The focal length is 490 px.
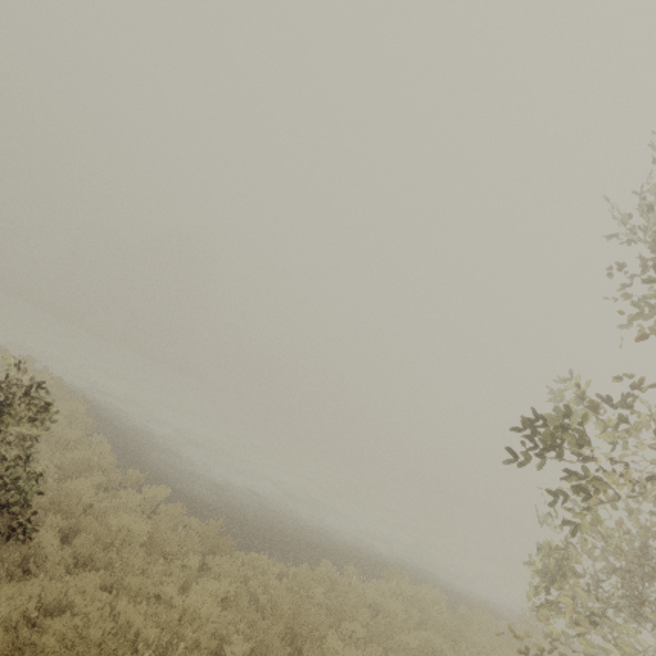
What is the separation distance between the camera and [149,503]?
10.2 meters

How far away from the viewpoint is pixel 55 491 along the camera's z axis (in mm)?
8585

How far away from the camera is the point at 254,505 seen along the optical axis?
1513 cm

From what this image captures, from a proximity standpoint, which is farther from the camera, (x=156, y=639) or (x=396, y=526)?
(x=396, y=526)

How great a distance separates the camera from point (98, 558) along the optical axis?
723 centimetres

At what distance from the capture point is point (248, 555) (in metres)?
10.1

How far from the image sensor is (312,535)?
1463cm

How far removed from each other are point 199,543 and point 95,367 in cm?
2424

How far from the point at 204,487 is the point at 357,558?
5080 millimetres

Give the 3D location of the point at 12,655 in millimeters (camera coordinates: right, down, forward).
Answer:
(-2991, 3138, 4630)

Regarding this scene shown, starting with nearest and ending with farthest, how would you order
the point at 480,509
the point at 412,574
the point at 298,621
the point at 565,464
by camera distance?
the point at 298,621 < the point at 412,574 < the point at 480,509 < the point at 565,464

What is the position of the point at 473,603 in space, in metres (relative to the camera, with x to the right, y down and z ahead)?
(4.77, 9.06, 15.26)

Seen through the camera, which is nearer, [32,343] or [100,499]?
[100,499]

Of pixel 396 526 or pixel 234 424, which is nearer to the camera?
pixel 396 526

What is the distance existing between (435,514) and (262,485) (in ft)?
77.5

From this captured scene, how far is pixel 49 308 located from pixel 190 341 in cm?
1892

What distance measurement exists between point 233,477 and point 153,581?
422 inches

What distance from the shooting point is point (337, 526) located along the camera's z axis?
17.4 meters

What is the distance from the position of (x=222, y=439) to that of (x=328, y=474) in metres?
9.17

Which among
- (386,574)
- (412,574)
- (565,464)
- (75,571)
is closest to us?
(75,571)
